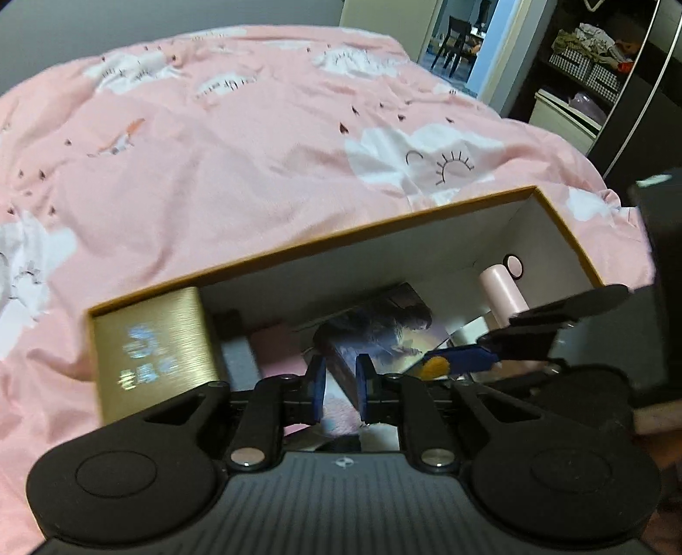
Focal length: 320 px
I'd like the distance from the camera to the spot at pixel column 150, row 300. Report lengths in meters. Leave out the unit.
0.132
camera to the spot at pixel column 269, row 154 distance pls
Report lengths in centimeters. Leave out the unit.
30.7
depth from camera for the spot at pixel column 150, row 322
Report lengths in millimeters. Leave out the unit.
126
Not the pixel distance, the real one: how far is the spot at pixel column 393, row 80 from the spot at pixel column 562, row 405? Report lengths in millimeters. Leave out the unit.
742
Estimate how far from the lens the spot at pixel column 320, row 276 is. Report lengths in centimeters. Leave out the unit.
18.7
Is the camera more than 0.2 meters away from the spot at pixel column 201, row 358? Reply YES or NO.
NO
